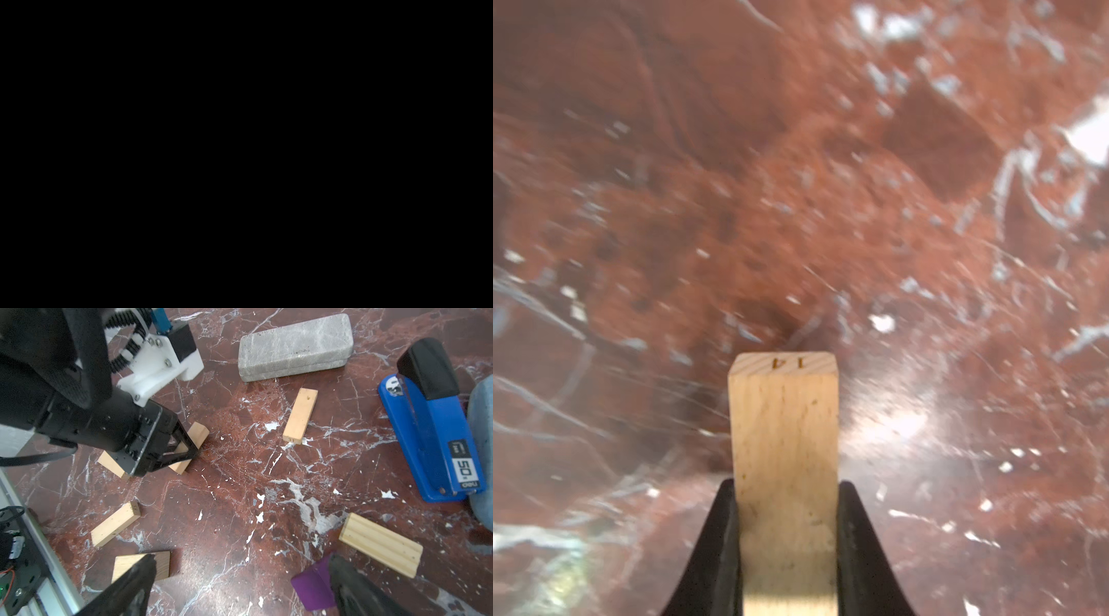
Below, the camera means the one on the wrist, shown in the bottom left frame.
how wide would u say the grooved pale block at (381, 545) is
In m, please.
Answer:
about 0.03 m
